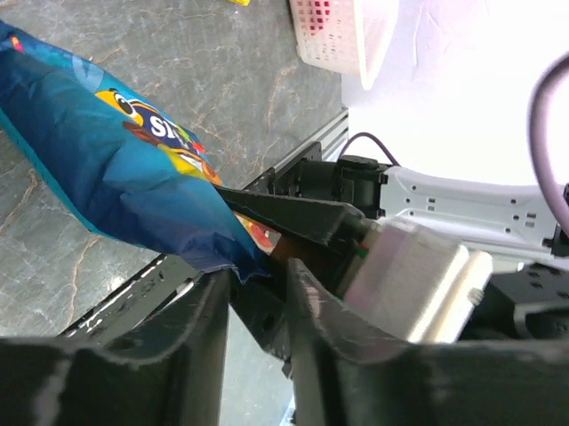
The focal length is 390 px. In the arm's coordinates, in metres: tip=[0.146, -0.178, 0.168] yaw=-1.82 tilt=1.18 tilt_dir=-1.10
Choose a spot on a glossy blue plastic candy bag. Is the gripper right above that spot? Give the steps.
Glossy blue plastic candy bag: pixel (100, 159)
Where the gripper would land: (11, 217)
Gap right in the picture: about -0.012 m (measured in the arm's xy plane; from this camera angle, the point appears right of the landing spot)
Gap up in the picture: about 0.038 m
Picture right, in the arm's axes = (cos(yaw), sin(yaw)) = (cos(-1.82), sin(-1.82)) = (-0.247, -0.969)
Picture up, in the arm's axes = (-sin(yaw), cos(yaw)) = (0.969, -0.247)
Move = gap right * picture right + gap up * picture up = -0.012 * (-0.247, -0.969) + 0.038 * (0.969, -0.247) = (0.040, 0.002) m
Goal = tip + move = (0.146, -0.178) + (0.040, 0.002) = (0.186, -0.176) m
Distance to move = sqrt(0.040^2 + 0.002^2) = 0.040 m
Lined up (within 0.02 m)? 0.040 >= 0.02, so no
